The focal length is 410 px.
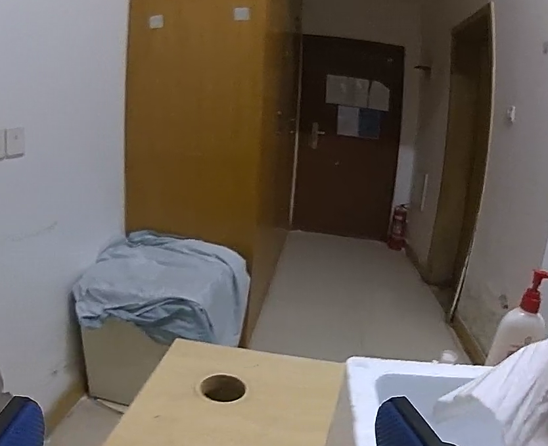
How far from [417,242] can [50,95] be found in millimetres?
3179

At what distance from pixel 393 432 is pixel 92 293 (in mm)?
1380

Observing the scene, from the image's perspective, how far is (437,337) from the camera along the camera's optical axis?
7.333 feet

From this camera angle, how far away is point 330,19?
148.25 inches

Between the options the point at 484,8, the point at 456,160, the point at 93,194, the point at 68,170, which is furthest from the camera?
the point at 456,160

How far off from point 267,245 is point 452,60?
205.0cm

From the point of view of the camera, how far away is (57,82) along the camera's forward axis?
112.3 centimetres

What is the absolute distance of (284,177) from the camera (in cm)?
307.5

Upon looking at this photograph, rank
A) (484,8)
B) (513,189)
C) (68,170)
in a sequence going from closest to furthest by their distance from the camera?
(68,170)
(513,189)
(484,8)

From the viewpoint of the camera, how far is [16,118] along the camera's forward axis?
953 mm

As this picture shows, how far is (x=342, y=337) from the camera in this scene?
215.5cm

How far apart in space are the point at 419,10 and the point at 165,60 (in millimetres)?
3244

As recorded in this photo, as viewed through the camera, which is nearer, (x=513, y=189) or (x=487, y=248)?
(x=513, y=189)

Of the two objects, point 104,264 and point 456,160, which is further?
point 456,160

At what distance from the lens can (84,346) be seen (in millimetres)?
1311

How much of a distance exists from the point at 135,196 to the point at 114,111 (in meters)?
0.399

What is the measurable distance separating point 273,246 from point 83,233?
4.613ft

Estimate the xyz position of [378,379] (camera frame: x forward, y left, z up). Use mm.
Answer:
(262, -76, -105)

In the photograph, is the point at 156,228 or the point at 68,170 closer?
the point at 68,170

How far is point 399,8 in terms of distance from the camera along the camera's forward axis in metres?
3.639

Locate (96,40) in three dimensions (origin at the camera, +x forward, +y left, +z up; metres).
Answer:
(1.317, 0.629, 0.716)

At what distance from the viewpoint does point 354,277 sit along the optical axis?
3094mm

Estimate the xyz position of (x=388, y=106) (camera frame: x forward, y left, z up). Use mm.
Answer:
(3896, -1182, 1196)
